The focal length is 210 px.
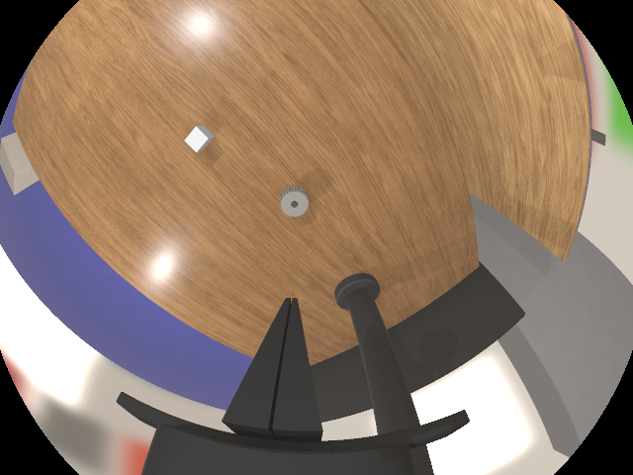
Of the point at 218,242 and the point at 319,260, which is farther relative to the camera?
the point at 319,260

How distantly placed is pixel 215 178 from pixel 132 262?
10.52 inches

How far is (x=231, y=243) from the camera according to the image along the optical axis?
0.31m

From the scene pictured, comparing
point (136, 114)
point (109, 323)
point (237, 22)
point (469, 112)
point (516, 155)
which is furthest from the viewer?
point (109, 323)

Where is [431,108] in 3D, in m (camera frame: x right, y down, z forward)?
(0.170, -0.190, 0.234)

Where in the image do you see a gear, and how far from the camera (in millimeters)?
(294, 206), 277 millimeters

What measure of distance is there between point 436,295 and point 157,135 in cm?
66.5

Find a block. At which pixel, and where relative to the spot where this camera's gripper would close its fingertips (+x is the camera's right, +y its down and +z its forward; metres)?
(199,138), offset (-0.126, -0.157, 0.093)

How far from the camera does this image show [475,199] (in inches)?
38.52

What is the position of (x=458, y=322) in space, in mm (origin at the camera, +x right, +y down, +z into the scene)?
(347, 207, 400)

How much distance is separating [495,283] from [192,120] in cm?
69.4

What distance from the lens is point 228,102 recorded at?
0.20m

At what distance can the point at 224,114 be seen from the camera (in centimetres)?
21.2

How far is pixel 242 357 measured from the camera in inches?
70.45

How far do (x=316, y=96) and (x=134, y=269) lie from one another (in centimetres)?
45.1

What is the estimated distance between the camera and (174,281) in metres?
0.34

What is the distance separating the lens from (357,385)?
0.45m

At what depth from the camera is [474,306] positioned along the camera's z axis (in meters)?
0.40

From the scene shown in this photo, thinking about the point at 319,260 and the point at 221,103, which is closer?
the point at 221,103
